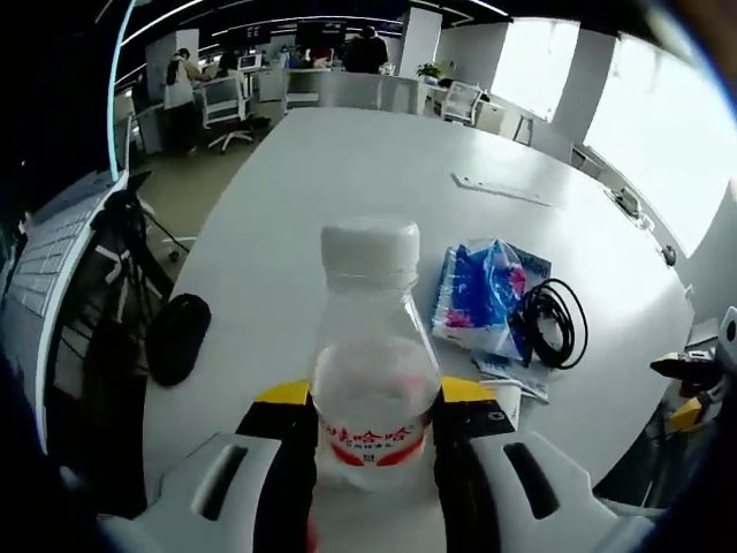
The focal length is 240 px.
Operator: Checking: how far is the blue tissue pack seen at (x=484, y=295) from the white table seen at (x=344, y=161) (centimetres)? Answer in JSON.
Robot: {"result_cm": 37.4}
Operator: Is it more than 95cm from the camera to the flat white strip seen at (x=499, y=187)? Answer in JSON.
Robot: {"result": false}
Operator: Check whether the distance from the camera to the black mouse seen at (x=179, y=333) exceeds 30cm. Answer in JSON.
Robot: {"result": false}
